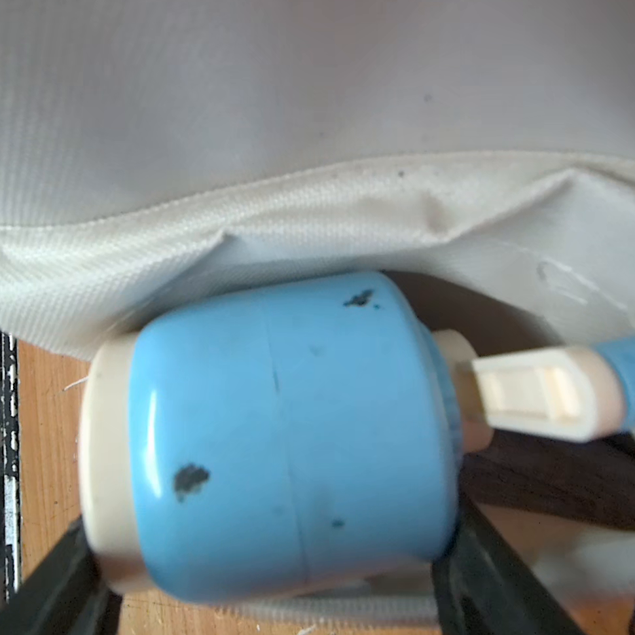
wrist cam says up or down from the tool axis for the stitched cloth lip near (276,202)?
Answer:
Up.
To line the hand up with the blue pencil sharpener near (276,440), how far left or right, and how far up or down?
Answer:
Left 0.001 m, then up 0.031 m.
How far forward until the jaws are level with the stitched cloth lip near (276,202)?
Answer:
0.008 m.
